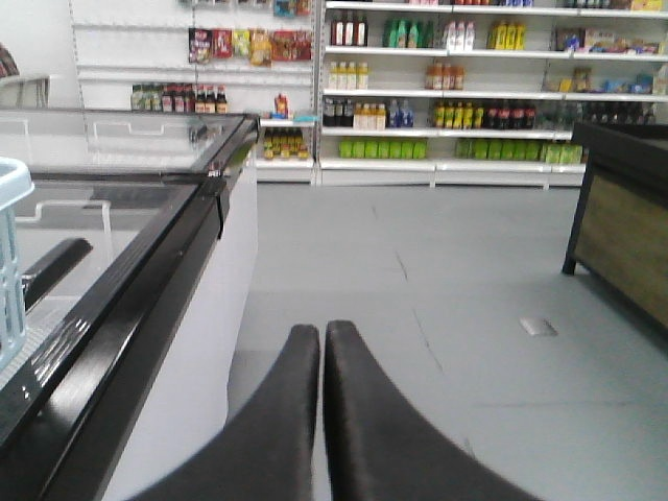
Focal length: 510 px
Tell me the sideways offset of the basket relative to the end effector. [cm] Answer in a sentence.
To line the gripper up with the basket, it needs to move 20.6 centimeters left.
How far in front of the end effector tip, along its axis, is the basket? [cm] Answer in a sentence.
In the pointing direction, the distance still to close between the jaws and the basket is 24.6 centimeters.
